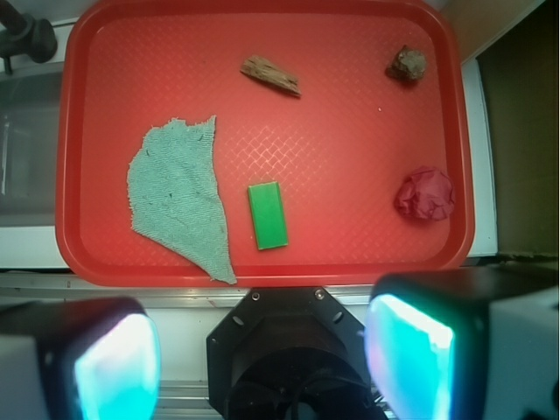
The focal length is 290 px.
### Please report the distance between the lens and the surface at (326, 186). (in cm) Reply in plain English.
About 29.9 centimetres.

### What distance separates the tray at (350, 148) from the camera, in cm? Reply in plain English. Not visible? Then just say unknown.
Estimated at 30.2 centimetres.

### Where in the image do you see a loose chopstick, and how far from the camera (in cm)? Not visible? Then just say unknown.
unknown

